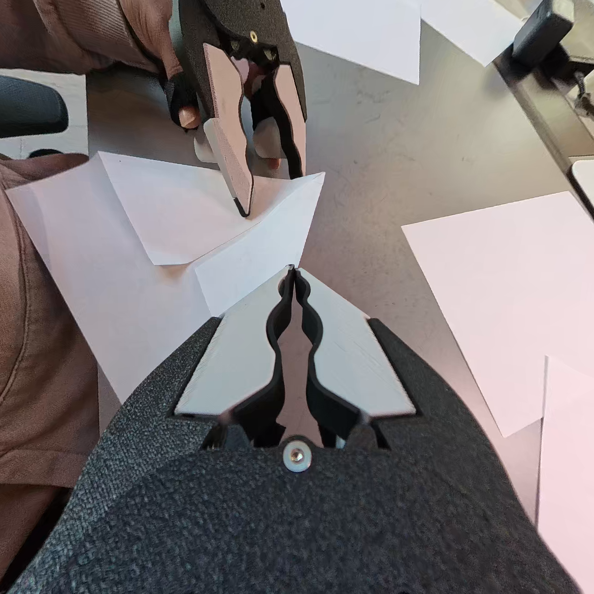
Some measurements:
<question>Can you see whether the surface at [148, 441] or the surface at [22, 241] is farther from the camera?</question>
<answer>I think the surface at [22, 241].</answer>
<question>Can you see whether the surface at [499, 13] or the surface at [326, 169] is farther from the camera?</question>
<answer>I think the surface at [499, 13].</answer>
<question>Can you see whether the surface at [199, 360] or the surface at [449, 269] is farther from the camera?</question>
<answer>I think the surface at [449, 269].</answer>
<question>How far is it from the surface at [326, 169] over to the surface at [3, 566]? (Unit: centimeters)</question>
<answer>It comes to 40.4 cm.</answer>
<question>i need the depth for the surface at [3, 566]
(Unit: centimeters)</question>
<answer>Somewhere near 16.4 cm.</answer>
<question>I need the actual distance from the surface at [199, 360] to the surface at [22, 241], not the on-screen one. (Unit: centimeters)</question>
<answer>They're about 20.6 cm apart.</answer>
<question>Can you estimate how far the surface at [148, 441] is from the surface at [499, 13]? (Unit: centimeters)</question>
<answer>It comes to 80.8 cm.</answer>
